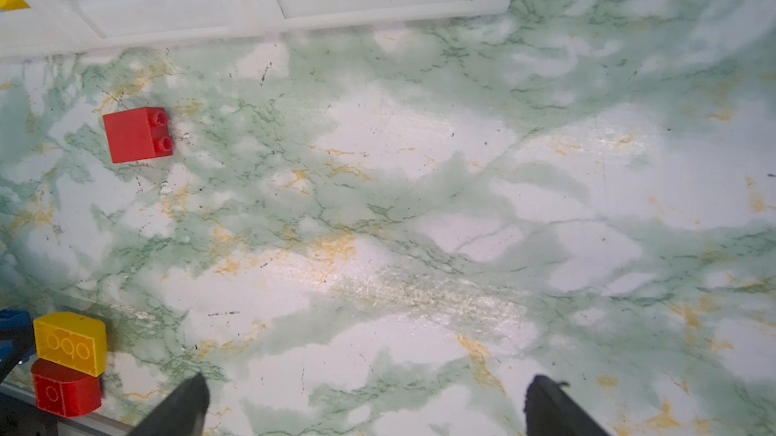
Q: Which side of the image is free of the yellow lego located at column 69, row 335, left or right?
A: Right.
Q: If the items were numbered upward starting from the bottom of the picture, which of the yellow lego located at column 69, row 335 or the red lego brick located at column 139, row 134 gets the larger number?
A: The red lego brick.
